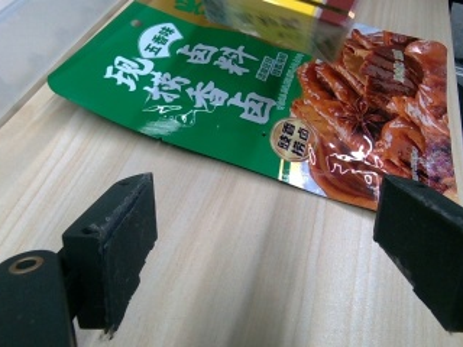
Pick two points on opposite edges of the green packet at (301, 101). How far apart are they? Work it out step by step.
Actual size ≈ 23.1 cm
Edge pixels: (80, 49), (449, 136)
Size in the image = √((449 − 80)² + (136 − 49)²) = 379 px
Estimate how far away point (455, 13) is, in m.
1.404
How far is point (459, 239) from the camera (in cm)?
6.7
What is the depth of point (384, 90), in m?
0.199
